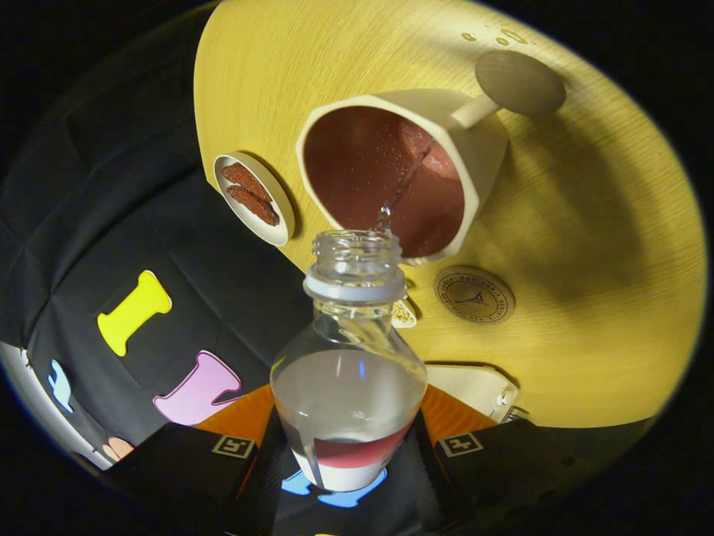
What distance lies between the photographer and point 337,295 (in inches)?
3.06

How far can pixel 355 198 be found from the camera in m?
0.141

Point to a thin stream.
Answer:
(385, 217)

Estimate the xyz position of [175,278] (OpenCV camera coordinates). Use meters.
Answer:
(-0.539, 0.029, 0.597)

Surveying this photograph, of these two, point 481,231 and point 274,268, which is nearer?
point 481,231

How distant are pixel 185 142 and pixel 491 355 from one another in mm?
1093

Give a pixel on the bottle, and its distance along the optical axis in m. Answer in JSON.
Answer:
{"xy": [349, 361], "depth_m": 0.082}

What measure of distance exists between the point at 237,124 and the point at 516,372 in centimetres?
64.4

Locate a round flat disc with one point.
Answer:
(519,81)

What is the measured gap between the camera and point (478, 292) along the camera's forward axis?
0.256 metres

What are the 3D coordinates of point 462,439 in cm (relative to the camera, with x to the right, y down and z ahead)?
(4.0, 7.1, 6.4)

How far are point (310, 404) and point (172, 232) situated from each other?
850 mm

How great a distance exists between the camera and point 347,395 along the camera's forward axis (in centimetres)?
7.6

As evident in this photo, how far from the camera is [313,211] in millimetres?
356

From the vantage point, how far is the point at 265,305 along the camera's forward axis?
644mm

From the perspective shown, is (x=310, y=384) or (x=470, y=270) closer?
(x=310, y=384)

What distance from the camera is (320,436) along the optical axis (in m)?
0.073

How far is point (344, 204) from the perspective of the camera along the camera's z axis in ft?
0.450

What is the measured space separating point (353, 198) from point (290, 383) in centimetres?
11.5

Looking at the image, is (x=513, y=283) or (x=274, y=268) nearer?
(x=513, y=283)
